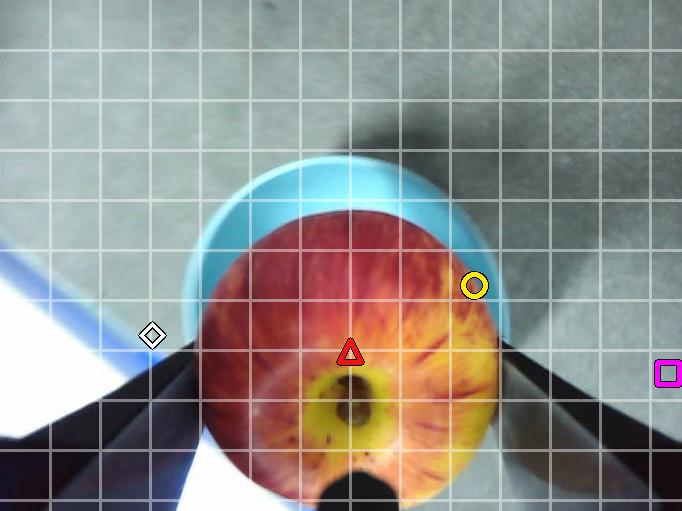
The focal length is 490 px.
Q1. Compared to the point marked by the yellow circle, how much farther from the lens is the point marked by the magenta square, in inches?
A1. 4 in

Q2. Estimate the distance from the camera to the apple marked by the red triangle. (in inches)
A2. 4 in

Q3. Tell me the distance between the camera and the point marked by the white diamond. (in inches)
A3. 11 in

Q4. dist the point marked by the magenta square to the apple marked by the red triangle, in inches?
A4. 7 in

